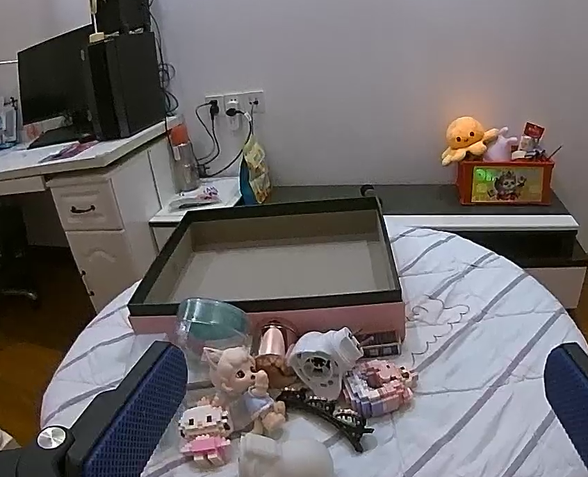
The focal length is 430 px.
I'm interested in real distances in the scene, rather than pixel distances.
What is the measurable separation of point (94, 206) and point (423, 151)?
1195mm

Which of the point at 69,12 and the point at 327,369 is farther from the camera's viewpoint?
the point at 69,12

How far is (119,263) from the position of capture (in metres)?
1.433

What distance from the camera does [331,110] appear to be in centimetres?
155.0

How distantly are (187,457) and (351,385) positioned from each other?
0.150 m

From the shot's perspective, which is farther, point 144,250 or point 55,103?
point 55,103

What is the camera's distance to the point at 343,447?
302 mm

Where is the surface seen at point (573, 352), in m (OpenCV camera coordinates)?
(0.067, 0.029, 0.085)

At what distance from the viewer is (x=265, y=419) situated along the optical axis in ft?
1.048

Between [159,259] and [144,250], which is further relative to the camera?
[144,250]

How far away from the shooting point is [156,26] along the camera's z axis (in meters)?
1.540

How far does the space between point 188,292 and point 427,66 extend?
1.252 m

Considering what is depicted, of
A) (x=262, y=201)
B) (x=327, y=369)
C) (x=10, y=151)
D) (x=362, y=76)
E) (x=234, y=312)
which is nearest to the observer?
(x=327, y=369)

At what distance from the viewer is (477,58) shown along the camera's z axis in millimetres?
1326

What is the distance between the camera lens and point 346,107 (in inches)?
60.26

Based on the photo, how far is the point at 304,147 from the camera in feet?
5.378

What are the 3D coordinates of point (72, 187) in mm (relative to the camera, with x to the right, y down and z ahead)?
(-761, -163, 1317)

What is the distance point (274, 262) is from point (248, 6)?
1.256 m

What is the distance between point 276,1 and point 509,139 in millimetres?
976

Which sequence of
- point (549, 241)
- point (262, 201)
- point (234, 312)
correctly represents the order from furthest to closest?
point (262, 201) → point (549, 241) → point (234, 312)

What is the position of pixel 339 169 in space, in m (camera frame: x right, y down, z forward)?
(0.174, -0.269, 1.643)

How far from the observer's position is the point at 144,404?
8.9 centimetres

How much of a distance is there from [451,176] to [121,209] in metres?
1.202
